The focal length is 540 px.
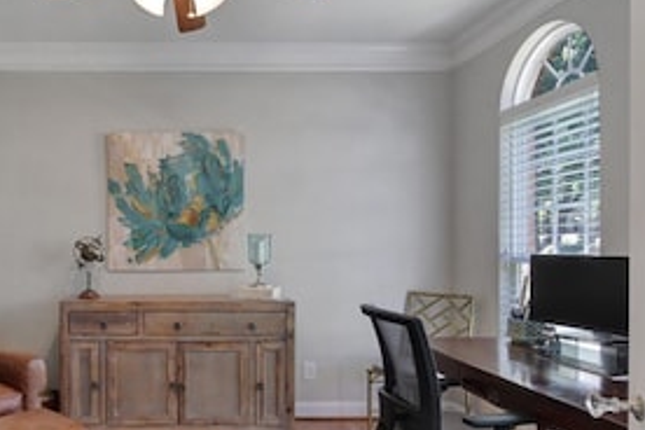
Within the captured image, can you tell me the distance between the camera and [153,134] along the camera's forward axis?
358 centimetres

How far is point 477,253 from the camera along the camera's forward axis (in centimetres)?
386

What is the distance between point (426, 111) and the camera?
4.15 m

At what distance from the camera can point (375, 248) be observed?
3991 mm

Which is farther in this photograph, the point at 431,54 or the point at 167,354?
the point at 431,54

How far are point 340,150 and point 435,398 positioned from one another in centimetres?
229

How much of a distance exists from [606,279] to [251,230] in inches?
79.9

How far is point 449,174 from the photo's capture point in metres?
4.16

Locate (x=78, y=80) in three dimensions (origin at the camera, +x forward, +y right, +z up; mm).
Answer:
(3462, -1701, 924)

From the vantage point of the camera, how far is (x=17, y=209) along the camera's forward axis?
3.30 metres

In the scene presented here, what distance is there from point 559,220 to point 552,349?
0.86m

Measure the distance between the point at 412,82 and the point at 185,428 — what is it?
281cm

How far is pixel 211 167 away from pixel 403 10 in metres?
1.48

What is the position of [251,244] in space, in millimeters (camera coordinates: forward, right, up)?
(3639, -533, -210)

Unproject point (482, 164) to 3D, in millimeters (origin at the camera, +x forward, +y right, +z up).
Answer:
(3876, 920, 292)

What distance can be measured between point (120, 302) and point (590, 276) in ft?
7.85

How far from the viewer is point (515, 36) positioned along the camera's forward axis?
3.58m

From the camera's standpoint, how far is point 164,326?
3165 millimetres

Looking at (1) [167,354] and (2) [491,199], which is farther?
(2) [491,199]

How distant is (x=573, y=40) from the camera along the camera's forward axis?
340 centimetres
